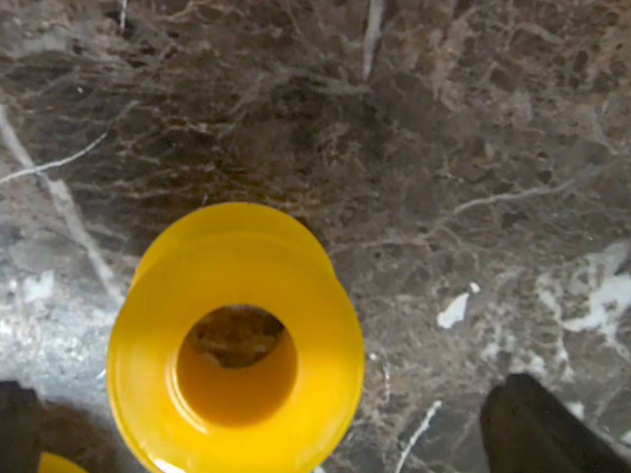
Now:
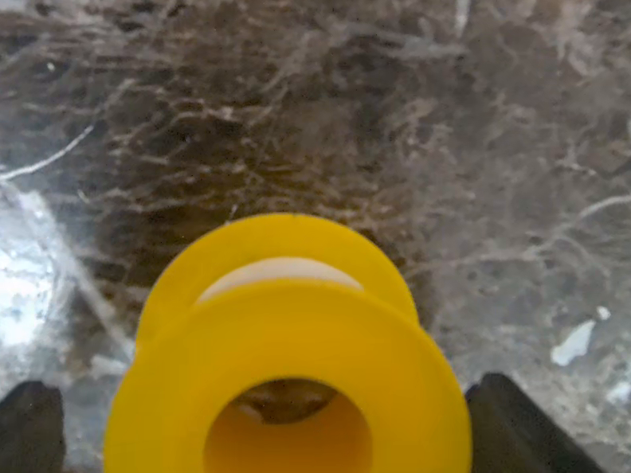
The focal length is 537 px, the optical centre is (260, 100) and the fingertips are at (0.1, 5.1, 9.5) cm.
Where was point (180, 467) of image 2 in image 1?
[160, 370]
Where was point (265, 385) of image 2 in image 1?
[223, 327]
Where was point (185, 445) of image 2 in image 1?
[164, 354]
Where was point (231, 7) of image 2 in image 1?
[209, 53]
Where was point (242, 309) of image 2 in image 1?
[209, 252]
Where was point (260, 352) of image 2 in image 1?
[218, 288]
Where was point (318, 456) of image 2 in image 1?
[257, 378]
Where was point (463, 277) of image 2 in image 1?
[371, 256]
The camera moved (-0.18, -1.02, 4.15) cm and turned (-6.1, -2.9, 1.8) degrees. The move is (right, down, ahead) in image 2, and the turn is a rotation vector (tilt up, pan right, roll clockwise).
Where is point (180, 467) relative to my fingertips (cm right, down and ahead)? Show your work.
Same point in image 1: (160, 370)
Lens distortion: small
Corrected for the turn = (160, 370) rotated by (6.1, 2.9, -1.8) degrees = (199, 302)
Disparity in y = 302 - 467 = -165 px
Pixels from centre = 302 - 100 = 202 px
Depth = (focal length * move down - pixels from centre * move ahead) / disparity = (537 * (-1.02) - 202 * 4.15) / (-165) = (-547.74 - 838.3) / (-165) = -1386.04 / (-165) = 8.4 cm
Right of the camera ≈ -1.3 cm
Down from the camera ≈ 5.4 cm
Offset = (right, down, depth) - fingertips = (-1.3, 5.4, 8.4) - (0.1, 5.1, 9.5) = (-1.4, 0.3, -1.1) cm
Between the fingers? yes
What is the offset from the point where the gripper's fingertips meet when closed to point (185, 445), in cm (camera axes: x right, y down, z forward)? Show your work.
Same point in image 1: (164, 354)
Lens distortion: small
Corrected for the turn = (164, 354) rotated by (6.1, 2.9, -1.8) degrees = (202, 288)
Disparity in y = 288 - 445 = -157 px
Pixels from centre = 288 - 100 = 188 px
Depth = (focal length * move down - pixels from centre * move ahead) / disparity = (537 * (-1.02) - 188 * 4.15) / (-157) = (-547.74 - 780.2) / (-157) = -1327.94 / (-157) = 8.5 cm
Right of the camera ≈ -1.2 cm
Down from the camera ≈ 5.1 cm
Offset = (right, down, depth) - fingertips = (-1.2, 5.1, 8.5) - (0.1, 5.1, 9.5) = (-1.3, 0.0, -1.0) cm
Between the fingers? yes
